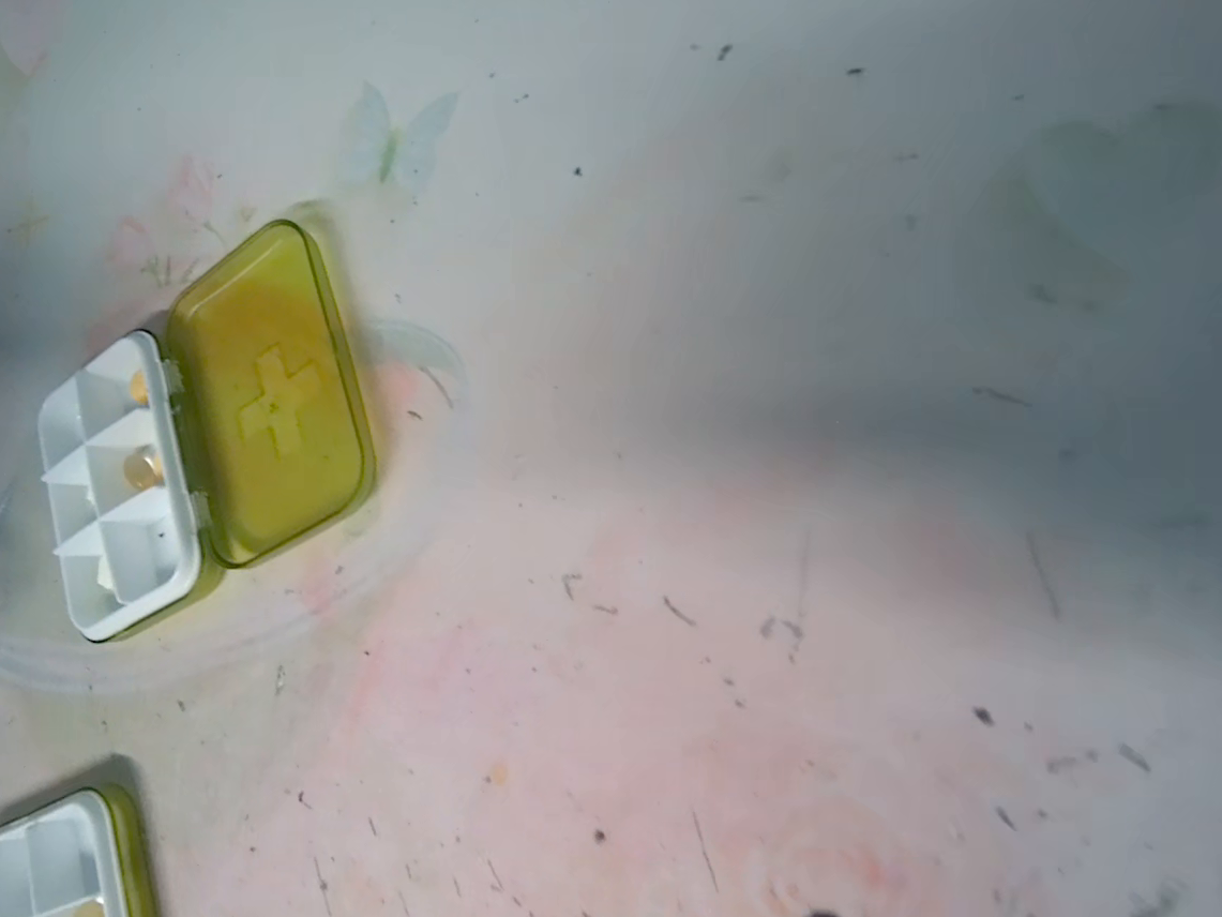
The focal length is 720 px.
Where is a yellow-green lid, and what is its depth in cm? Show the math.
Position in the image: (275, 400)
Edges: (230, 254), (300, 535)
Span in the image = sqrt((300 - 230)^2 + (535 - 254)^2) = 290 px
Physical span ≈ 9.7 cm
Distance = focal length * physical span / span in the image = 720 * 9.7 / 290 = 24.1 cm
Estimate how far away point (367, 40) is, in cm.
25.1
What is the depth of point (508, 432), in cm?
21.5
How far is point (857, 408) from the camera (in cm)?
17.5
